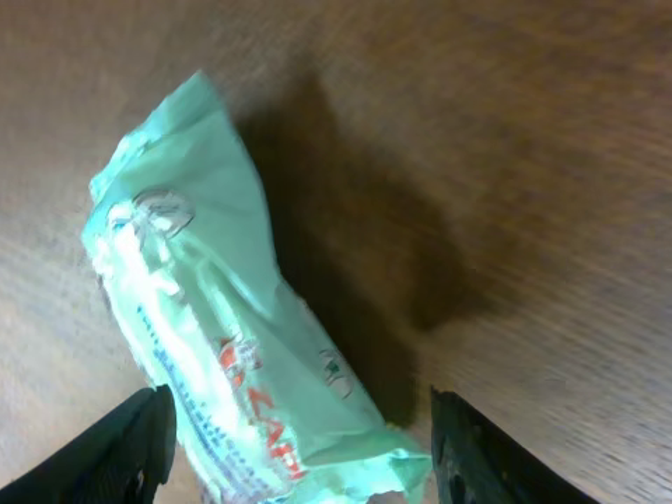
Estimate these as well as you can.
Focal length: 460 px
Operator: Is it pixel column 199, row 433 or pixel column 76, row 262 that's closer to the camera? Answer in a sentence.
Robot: That would be pixel column 199, row 433.
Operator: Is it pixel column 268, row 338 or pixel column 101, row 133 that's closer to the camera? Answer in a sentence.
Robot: That would be pixel column 268, row 338.
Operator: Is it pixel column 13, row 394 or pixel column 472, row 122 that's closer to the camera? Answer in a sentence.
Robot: That would be pixel column 472, row 122.
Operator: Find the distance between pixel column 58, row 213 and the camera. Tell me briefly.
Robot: Around 164 millimetres.
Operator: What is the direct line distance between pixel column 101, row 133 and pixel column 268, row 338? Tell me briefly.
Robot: Best guess: 94 millimetres.
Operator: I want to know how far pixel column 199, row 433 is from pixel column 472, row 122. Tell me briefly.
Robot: Around 93 millimetres, point to point.
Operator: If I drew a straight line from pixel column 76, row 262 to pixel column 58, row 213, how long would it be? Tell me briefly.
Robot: Roughly 20 millimetres.
